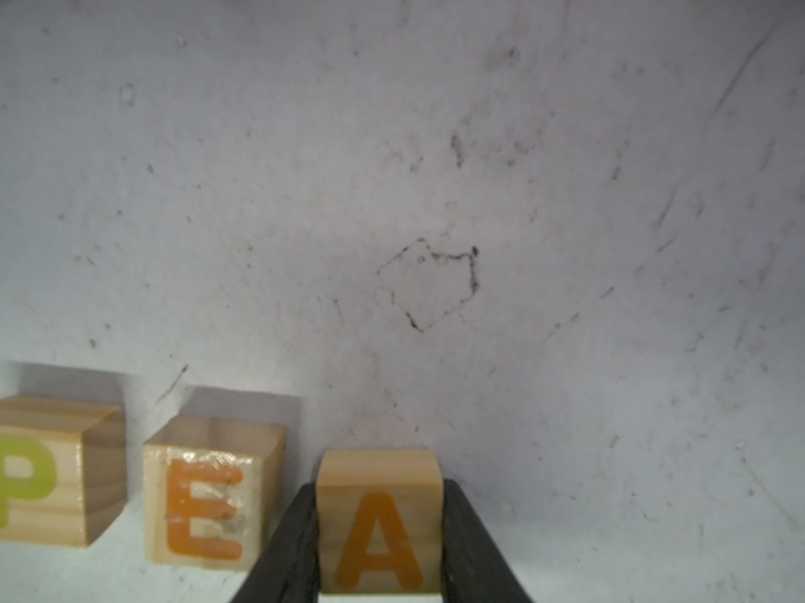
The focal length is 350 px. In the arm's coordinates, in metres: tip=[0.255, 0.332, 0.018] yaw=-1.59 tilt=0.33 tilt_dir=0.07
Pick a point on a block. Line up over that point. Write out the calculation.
Block: pixel (376, 526)
Going straight down, the gripper lands at: (378, 501)
Error right in the picture: about 0.000 m
Error up in the picture: about 0.002 m
Picture right, in the arm's axes = (cos(yaw), sin(yaw)) = (cos(-1.59), sin(-1.59)) = (-0.019, -1.000)
Picture up, in the arm's axes = (-sin(yaw), cos(yaw)) = (1.000, -0.019)
Move = error right * picture right + error up * picture up = 0.000 * (-0.019, -1.000) + 0.002 * (1.000, -0.019) = (0.002, 0.000) m
Goal = tip + move = (0.255, 0.332) + (0.002, 0.000) = (0.257, 0.332) m
Distance to move = sqrt(0.002^2 + 0.000^2) = 0.002 m
Lined up to begin with (within 0.02 m)? 0.002 < 0.02, so yes
